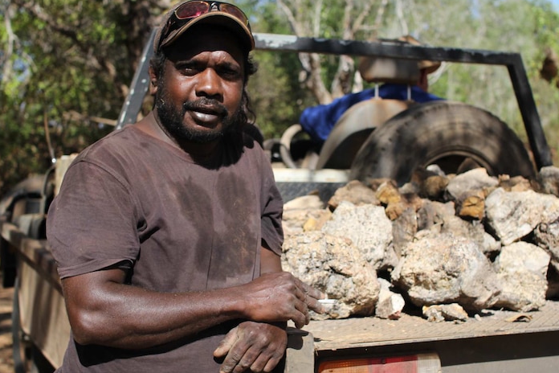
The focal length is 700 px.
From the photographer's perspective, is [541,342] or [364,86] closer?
[541,342]

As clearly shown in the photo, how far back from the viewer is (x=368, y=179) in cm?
315

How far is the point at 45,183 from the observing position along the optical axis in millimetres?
4062

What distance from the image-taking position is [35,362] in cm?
429

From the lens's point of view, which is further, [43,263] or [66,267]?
[43,263]

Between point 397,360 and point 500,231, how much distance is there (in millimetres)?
815

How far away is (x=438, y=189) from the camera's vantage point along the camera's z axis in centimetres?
279

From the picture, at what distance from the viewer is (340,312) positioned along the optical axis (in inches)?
86.5

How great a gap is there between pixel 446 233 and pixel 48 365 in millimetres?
2856

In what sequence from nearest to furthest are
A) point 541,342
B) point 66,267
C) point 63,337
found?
1. point 66,267
2. point 541,342
3. point 63,337

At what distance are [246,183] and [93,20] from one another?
895cm

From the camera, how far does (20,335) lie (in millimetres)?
4599

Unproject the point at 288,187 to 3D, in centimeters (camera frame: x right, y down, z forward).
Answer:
(4, 1, 298)

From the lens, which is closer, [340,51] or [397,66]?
[340,51]

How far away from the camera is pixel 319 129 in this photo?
477 centimetres

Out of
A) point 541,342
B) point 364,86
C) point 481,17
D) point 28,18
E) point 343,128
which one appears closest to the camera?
point 541,342

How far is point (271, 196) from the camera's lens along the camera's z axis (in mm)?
2021

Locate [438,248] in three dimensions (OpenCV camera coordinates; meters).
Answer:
(0.51, 0.20, 2.23)

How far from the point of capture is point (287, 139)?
191 inches

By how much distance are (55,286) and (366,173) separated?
1466mm

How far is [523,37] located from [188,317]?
3938 centimetres

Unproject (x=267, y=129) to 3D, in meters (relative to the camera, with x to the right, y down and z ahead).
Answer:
(-0.28, -1.28, 15.89)

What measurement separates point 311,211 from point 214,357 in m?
1.09
